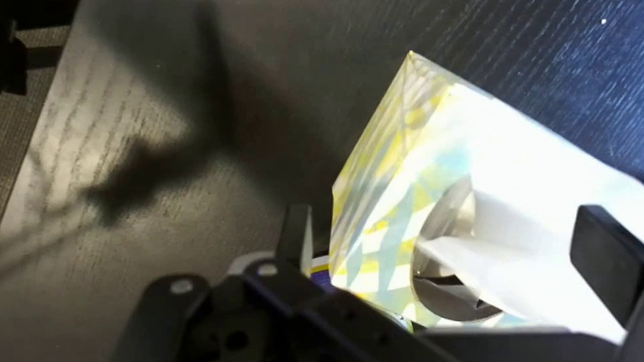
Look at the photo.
Camera-to-spot at pixel column 290, row 17 range, in centimetres? Just the number. 31.8
I want to know how far the spot at pixel column 338, row 361 is from the camera. (in centimetres) Just the number. 8.7
In this picture, how far from the camera is the spot at pixel column 372, row 14, in centimetres? Just the number. 31.5
What depth does the camera see the spot at pixel column 482, row 54 at, in centimetres? Just the number. 32.1
distance from camera to the spot at pixel column 309, row 104, in centimetres? Just the number. 33.8
So how far away from us is the spot at pixel column 329, row 117 in this picture, in centimetres? Just the number. 34.0
So is the spot at pixel column 282, row 15 further from the camera than 18 cm, would you say? Reply YES or NO. YES
